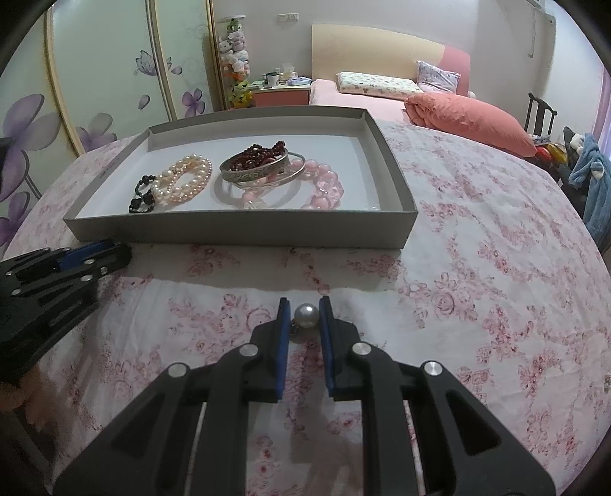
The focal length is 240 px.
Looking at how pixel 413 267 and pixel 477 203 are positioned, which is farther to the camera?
pixel 477 203

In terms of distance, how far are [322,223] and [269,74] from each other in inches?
83.47

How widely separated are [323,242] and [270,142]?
0.172m

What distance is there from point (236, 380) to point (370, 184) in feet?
0.622

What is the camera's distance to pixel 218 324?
12.4cm

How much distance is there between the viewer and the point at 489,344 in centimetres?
10.5

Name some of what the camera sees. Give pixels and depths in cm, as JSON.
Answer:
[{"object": "tabletop", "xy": [477, 267], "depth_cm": 14.2}, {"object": "grey pearl bead", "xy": [306, 316], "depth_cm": 11.9}]

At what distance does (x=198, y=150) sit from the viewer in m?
0.262

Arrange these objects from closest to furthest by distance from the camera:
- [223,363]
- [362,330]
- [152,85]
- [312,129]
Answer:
[223,363]
[362,330]
[312,129]
[152,85]

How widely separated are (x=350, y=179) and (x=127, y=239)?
0.207 meters

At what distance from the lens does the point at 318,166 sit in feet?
0.669

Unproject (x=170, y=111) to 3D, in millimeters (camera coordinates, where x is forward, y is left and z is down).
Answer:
(1189, 901, -925)

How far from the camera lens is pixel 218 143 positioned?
0.268m

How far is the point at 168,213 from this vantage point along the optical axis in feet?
0.439

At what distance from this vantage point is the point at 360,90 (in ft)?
4.470

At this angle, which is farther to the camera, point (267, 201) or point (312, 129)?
point (312, 129)

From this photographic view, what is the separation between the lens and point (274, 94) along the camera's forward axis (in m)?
1.579

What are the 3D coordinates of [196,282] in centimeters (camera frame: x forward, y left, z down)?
(14.2, 7.1, 2.2)
